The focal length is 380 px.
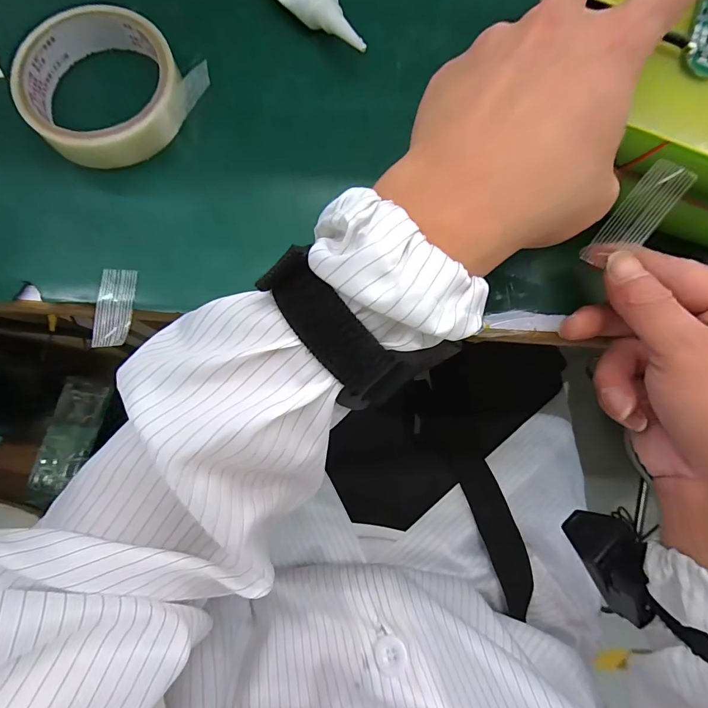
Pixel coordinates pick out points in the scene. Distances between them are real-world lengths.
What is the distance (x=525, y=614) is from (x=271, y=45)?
0.446 m

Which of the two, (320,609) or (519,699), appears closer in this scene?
(519,699)

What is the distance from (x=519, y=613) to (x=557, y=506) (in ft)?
0.323

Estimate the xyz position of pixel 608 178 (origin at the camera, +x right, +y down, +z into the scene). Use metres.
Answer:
(0.096, -0.066, 0.149)

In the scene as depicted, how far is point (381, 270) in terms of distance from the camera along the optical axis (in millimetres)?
126

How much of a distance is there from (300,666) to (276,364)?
205mm

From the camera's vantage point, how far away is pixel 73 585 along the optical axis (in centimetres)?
13.1

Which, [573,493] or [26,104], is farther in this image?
[573,493]

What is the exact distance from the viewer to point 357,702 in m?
0.207

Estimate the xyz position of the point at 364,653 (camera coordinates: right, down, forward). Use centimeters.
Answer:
(0.7, 18.9, 23.6)

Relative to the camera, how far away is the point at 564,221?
0.494ft

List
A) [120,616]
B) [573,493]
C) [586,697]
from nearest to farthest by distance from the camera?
[120,616] < [586,697] < [573,493]

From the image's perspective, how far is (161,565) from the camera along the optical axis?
0.473 ft

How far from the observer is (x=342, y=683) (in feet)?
0.719

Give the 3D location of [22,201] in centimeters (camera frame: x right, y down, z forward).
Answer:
(-20.0, -9.2, 23.0)

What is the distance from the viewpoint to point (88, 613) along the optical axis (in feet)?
0.478

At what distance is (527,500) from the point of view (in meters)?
0.346

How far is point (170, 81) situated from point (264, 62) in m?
0.062

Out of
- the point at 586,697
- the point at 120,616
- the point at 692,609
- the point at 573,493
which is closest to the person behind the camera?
the point at 120,616

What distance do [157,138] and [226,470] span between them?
21.4 cm

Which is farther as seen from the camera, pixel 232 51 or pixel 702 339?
pixel 232 51

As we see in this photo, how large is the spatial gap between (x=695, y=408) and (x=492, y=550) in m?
0.205

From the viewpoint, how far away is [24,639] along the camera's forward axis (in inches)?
5.26
